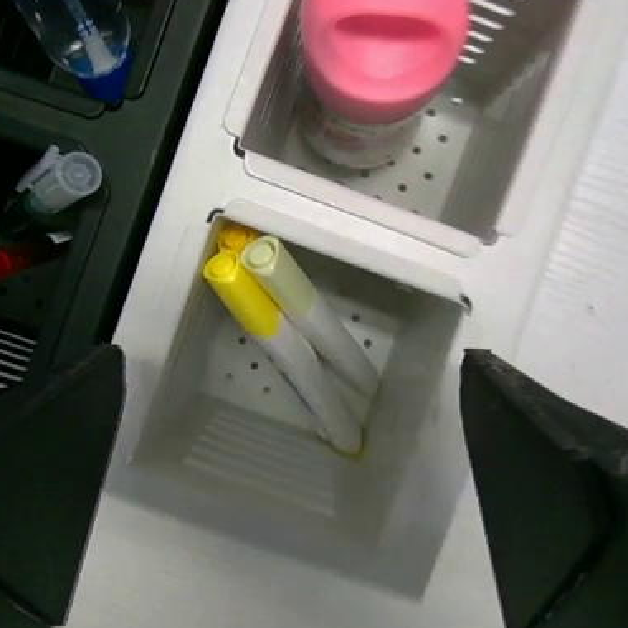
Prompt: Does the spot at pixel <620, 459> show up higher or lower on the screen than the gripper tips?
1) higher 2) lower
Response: 2) lower

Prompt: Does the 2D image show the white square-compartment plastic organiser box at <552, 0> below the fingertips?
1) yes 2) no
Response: 2) no

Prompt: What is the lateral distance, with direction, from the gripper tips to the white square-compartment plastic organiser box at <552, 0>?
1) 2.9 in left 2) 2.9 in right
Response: 2) 2.9 in right

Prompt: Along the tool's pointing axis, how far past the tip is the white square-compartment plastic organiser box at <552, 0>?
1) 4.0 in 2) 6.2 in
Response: 1) 4.0 in

